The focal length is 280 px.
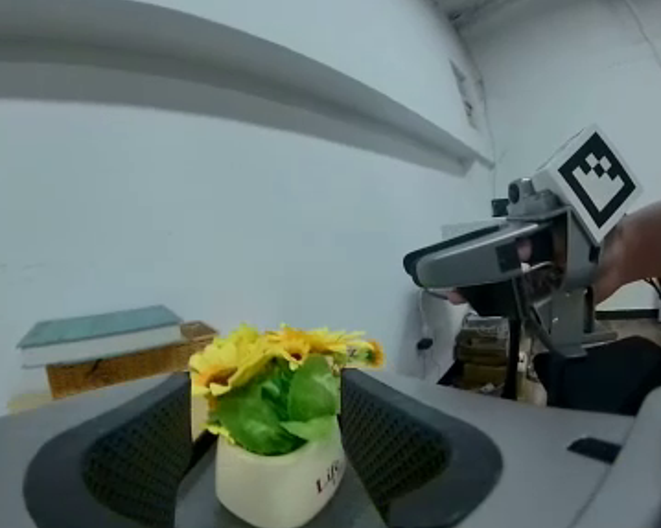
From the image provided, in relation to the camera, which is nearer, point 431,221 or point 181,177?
point 181,177

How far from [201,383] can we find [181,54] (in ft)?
2.471

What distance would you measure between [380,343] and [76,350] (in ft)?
3.489

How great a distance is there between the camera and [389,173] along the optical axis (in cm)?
126.0

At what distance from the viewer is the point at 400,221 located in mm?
1313

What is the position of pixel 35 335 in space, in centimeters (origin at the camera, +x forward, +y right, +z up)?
(27.5, -43.5, -12.6)

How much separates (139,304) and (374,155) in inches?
42.20

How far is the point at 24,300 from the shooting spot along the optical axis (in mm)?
328

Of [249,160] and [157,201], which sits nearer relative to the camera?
[157,201]

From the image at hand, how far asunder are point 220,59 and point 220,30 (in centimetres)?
11.5

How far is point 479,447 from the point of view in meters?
0.060

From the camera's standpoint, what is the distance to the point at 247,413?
0.197 meters

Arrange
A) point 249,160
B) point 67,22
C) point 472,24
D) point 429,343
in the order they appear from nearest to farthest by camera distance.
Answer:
point 67,22 → point 249,160 → point 429,343 → point 472,24

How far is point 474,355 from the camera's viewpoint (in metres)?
1.821

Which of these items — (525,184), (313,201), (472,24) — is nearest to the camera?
(525,184)

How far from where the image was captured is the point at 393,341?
1.244 meters

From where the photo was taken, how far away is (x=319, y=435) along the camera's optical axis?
0.643ft

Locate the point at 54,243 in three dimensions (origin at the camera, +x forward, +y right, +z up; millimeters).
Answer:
(370, -520, 26)

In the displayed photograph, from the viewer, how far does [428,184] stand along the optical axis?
1596 mm

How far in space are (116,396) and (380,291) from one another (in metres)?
1.139

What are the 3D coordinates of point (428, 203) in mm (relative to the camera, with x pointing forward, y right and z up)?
(1572, 567, 339)

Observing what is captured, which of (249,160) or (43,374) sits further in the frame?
(249,160)

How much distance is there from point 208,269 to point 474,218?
7.471 ft
